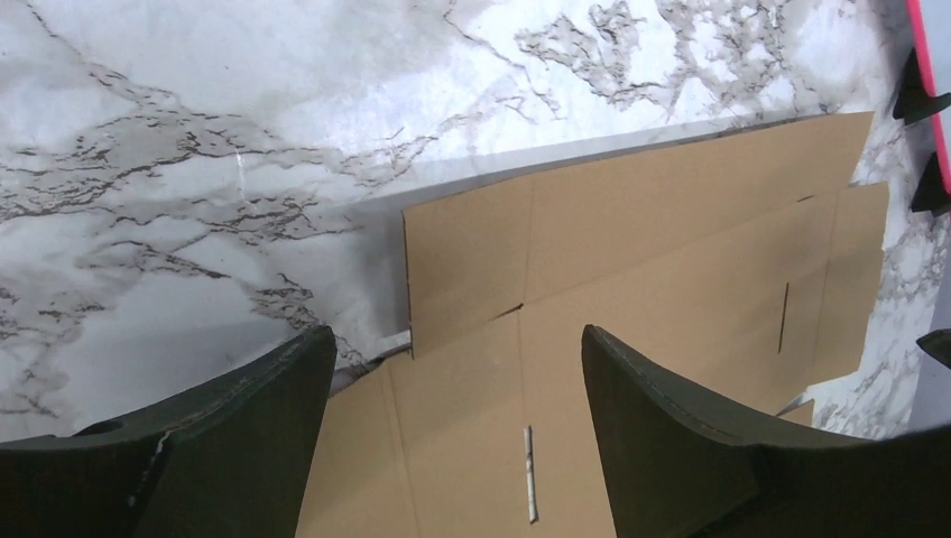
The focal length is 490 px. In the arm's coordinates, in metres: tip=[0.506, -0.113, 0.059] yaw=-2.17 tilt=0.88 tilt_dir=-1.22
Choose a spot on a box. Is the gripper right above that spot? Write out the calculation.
Box: pixel (694, 246)
Spot straight below the gripper: (411, 314)
Offset right in the picture ≈ 0.182 m
Offset up in the picture ≈ 0.010 m
Picture right, in the arm's axes = (cos(yaw), sin(yaw)) = (cos(-2.17), sin(-2.17)) = (-0.564, -0.826)
Picture up, in the arm's axes = (-sin(yaw), cos(yaw)) = (0.826, -0.564)
Move = offset right * picture right + offset up * picture up = 0.182 * (-0.564, -0.826) + 0.010 * (0.826, -0.564) = (-0.094, -0.156) m
Goal = tip + move = (0.506, -0.113) + (-0.094, -0.156) = (0.412, -0.269) m
Distance to move = sqrt((-0.094)^2 + (-0.156)^2) = 0.182 m
Lined up (within 0.02 m)? 0.182 >= 0.02, so no
